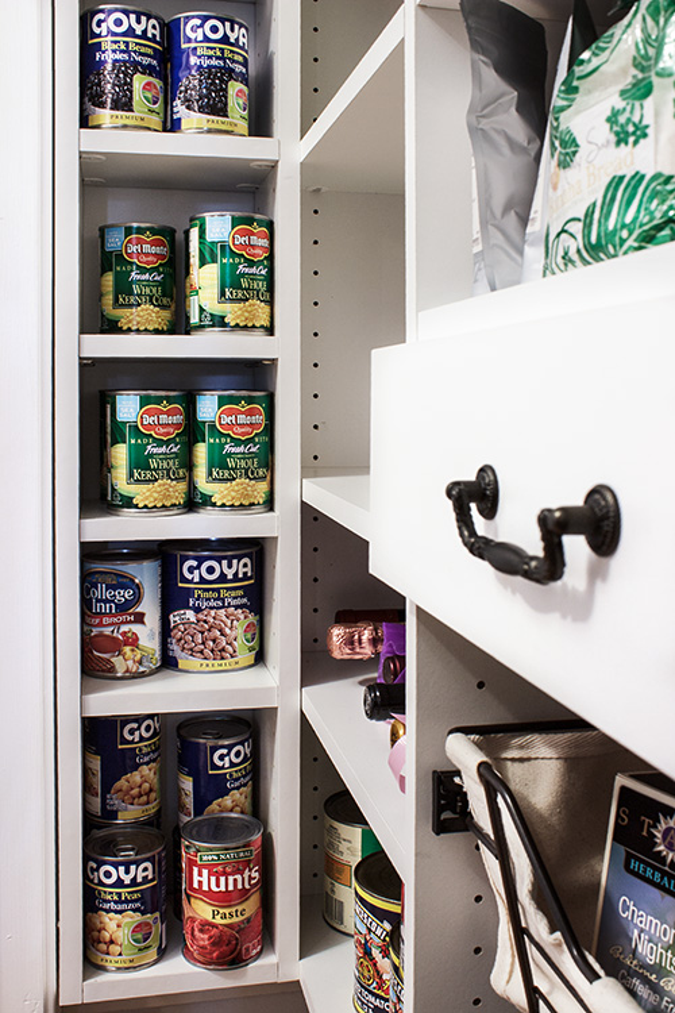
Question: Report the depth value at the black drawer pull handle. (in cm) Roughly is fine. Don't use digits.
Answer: eighty-five centimetres

